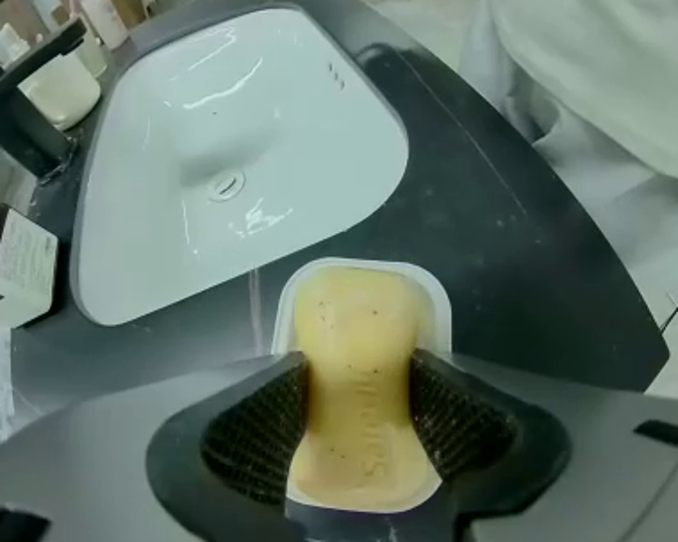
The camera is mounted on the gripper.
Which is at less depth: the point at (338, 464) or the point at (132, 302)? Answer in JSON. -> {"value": "point at (338, 464)"}
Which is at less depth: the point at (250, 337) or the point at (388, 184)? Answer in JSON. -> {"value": "point at (250, 337)"}
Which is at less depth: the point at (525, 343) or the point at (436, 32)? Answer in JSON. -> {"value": "point at (525, 343)"}
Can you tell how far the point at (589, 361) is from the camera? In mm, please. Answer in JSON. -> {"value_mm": 126}
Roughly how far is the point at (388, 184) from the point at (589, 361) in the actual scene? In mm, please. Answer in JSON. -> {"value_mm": 175}
